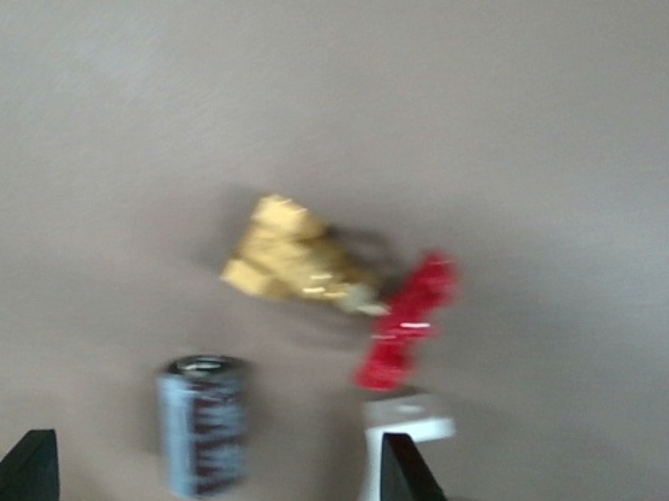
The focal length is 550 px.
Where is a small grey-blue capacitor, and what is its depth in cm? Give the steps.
Location: (207, 426)
Edges: (202, 355), (202, 498)
Size in pixels = 498 - 355 = 143 px
Physical size: about 5.3 cm
Depth = focal length * physical size / size in pixels = 550 * 5.3 / 143 = 20.4 cm
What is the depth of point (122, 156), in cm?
21.3
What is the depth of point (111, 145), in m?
0.213
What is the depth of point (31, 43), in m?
0.210
